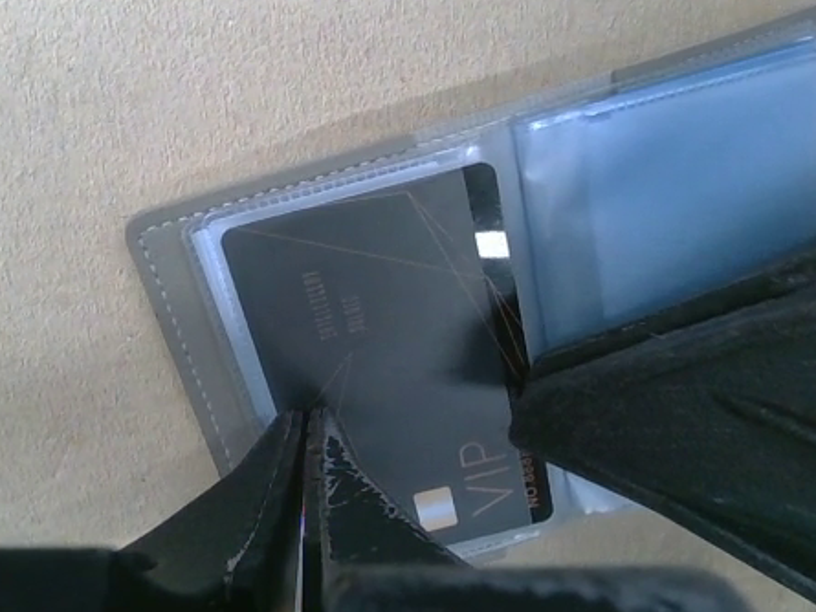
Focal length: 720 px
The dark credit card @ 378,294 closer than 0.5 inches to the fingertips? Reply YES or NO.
NO
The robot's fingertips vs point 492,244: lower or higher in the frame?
lower
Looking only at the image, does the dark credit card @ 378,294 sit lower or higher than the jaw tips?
higher
